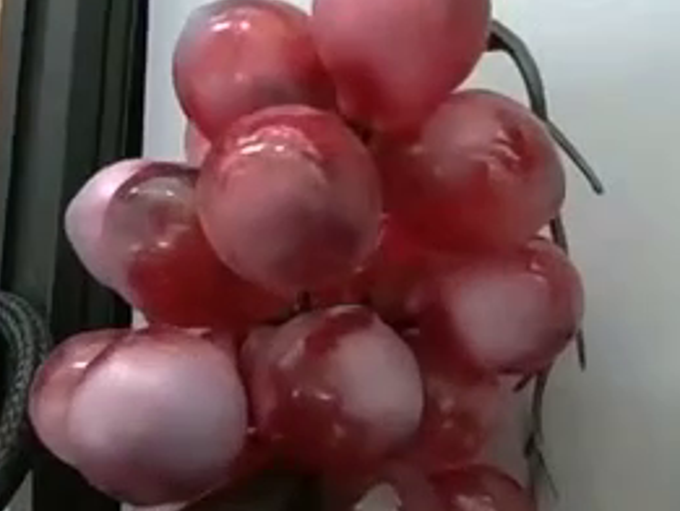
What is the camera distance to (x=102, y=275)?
95 millimetres

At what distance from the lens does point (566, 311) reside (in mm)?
91

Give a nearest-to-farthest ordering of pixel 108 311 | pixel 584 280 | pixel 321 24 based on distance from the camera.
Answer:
pixel 321 24, pixel 584 280, pixel 108 311

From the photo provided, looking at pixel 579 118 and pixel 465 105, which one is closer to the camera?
pixel 465 105

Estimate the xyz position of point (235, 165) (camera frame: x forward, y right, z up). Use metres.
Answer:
(0.082, -0.009, 0.008)

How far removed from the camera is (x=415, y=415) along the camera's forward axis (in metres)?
0.088

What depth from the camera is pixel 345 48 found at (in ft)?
0.285

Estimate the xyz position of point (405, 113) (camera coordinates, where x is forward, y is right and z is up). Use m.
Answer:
(0.090, 0.007, 0.015)

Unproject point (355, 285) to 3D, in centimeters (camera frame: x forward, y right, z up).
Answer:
(9.6, 0.2, -0.3)

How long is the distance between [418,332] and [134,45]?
8.5cm

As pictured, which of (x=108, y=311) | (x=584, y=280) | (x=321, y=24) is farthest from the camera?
(x=108, y=311)

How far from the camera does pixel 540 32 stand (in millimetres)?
121

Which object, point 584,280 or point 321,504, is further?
point 584,280

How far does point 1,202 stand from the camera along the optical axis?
14.6cm

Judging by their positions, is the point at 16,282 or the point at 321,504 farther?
the point at 16,282

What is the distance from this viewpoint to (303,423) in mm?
85

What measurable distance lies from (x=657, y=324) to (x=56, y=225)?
0.301ft

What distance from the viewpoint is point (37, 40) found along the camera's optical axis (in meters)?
0.153

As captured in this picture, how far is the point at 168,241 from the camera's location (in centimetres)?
9.1

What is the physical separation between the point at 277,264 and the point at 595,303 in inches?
1.86

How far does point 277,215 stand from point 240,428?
2.2 cm

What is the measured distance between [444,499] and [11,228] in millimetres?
87

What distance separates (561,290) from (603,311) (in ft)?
0.064
